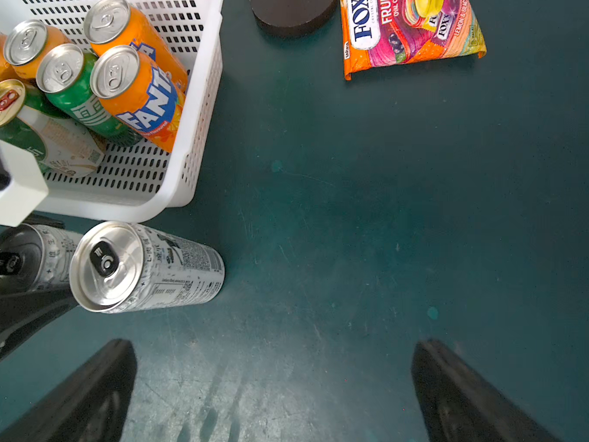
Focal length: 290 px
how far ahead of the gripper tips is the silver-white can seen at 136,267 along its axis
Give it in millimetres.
86 mm.
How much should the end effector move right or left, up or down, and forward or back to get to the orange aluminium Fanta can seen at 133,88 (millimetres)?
Left: 127 mm; up: 48 mm; forward: 219 mm.
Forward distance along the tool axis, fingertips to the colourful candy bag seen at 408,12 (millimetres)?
330 mm.
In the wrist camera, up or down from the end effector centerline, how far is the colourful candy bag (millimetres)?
Up: 111 mm.
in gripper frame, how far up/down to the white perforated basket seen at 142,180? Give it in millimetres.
Down: 68 mm.
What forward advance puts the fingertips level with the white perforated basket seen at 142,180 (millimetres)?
280 mm.
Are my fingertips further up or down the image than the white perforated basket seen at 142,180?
Down.
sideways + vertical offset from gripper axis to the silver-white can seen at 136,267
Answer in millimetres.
Left: 86 mm; down: 37 mm.
